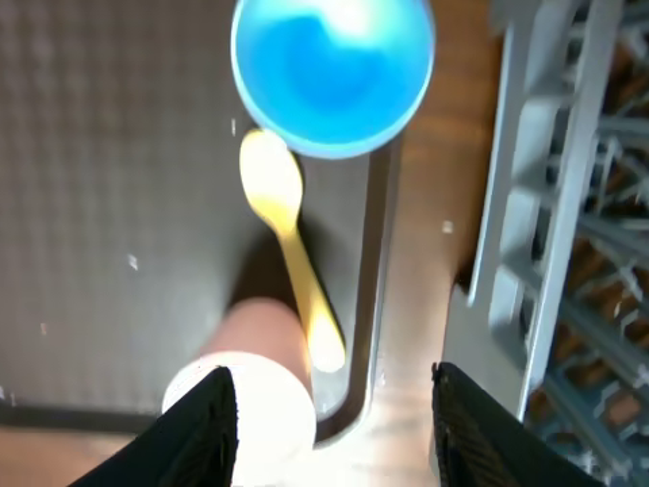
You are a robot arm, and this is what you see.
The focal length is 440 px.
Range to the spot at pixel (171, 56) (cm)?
24.5 centimeters.
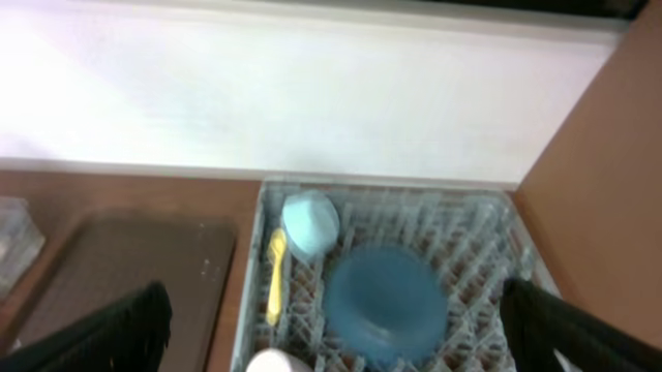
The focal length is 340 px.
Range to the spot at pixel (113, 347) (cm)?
7.1 centimeters.
